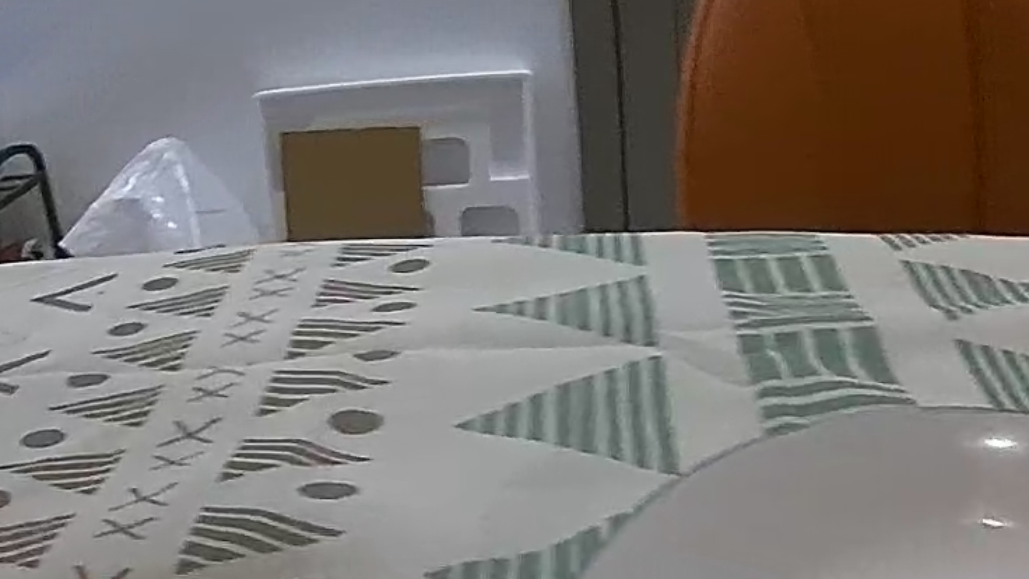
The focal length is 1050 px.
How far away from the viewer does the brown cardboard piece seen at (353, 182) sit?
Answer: 69.3 in
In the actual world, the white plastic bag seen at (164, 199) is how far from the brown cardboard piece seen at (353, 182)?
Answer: 12.7 in
